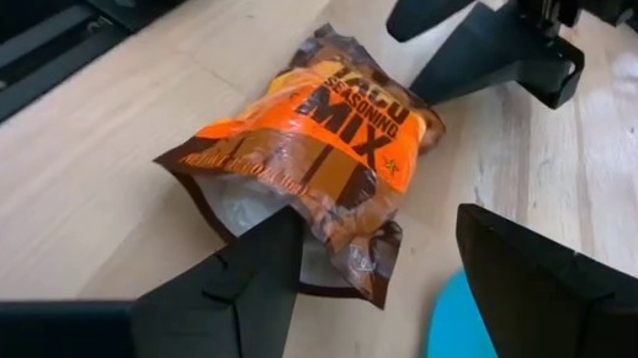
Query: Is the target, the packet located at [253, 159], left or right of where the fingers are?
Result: left
